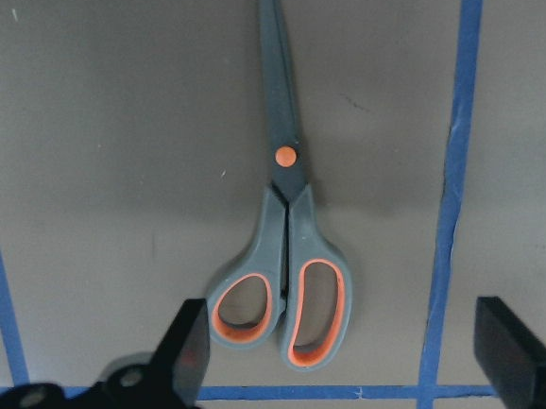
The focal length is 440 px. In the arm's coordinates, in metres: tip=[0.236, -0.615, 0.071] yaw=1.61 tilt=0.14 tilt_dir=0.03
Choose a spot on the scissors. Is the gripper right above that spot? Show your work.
Scissors: pixel (288, 244)
Spot straight below the gripper: (329, 265)
Offset right in the image ≈ -0.021 m
Offset up in the image ≈ 0.011 m
Image right, in the arm's axes = (cos(yaw), sin(yaw)) = (cos(1.61), sin(1.61)) = (-0.039, 0.999)
Image up, in the arm's axes = (-sin(yaw), cos(yaw)) = (-0.999, -0.039)
Move = offset right × image right + offset up × image up = -0.021 × (-0.039, 0.999) + 0.011 × (-0.999, -0.039) = (-0.010, -0.021) m
Target = tip + move = (0.236, -0.615) + (-0.010, -0.021) = (0.226, -0.636) m
Distance to move = √((-0.010)² + (-0.021)²) = 0.023 m
Lined up (within 0.02 m)? 0.023 ≥ 0.02, so no
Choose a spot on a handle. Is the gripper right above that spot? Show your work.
Handle: pixel (261, 263)
Spot straight below the gripper: (329, 265)
Offset right in the image ≈ -0.035 m
Offset up in the image ≈ 0.002 m
Image right, in the arm's axes = (cos(yaw), sin(yaw)) = (cos(1.61), sin(1.61)) = (-0.039, 0.999)
Image up, in the arm's axes = (-sin(yaw), cos(yaw)) = (-0.999, -0.039)
Move = offset right × image right + offset up × image up = -0.035 × (-0.039, 0.999) + 0.002 × (-0.999, -0.039) = (-0.001, -0.035) m
Target = tip + move = (0.236, -0.615) + (-0.001, -0.035) = (0.235, -0.650) m
Distance to move = √((-0.001)² + (-0.035)²) = 0.035 m
Lined up (within 0.02 m)? 0.035 ≥ 0.02, so no
